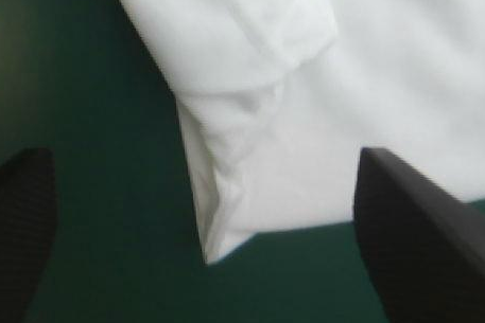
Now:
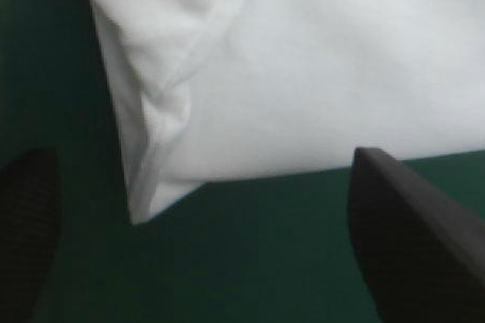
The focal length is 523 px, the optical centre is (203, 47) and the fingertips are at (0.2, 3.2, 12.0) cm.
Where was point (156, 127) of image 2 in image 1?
[224, 191]
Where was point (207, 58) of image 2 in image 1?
[257, 143]
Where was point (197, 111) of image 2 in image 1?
[251, 180]
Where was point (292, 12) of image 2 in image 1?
[315, 109]
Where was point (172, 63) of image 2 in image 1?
[235, 146]
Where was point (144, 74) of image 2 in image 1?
[216, 154]
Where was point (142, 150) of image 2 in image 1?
[214, 208]
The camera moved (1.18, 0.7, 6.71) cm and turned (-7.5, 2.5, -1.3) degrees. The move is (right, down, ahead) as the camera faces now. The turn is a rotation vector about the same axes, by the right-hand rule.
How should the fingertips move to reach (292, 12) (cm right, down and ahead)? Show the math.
In image 1: (315, 109)
Lens distortion: small
With the camera's turn undone = (315, 109) rotated by (7.5, -2.5, 1.3) degrees = (290, 42)
Disparity in y = 42 - 12 = 30 px
Pixels from centre = 42 - 47 = -5 px
Depth = (focal length * move down - pixels from centre * move ahead) / disparity = (523 * 0.7 - (-5) * 6.71) / 30 = (366.1 - (-33.55)) / 30 = 399.65 / 30 = 13.3 cm
Right of the camera = (x - centre x) * depth / focal length = (292 - 203) * 13.3 / 523 = 2.3 cm
Down from the camera = (y - centre y) * depth / focal length = (12 - 47) * 13.3 / 523 = -0.9 cm
Offset = (right, down, depth) - fingertips = (2.3, -0.9, 13.3) - (0.2, 3.2, 12.0) = (2.1, -4.1, 1.3) cm
Would the fingertips close on that exact spot? no
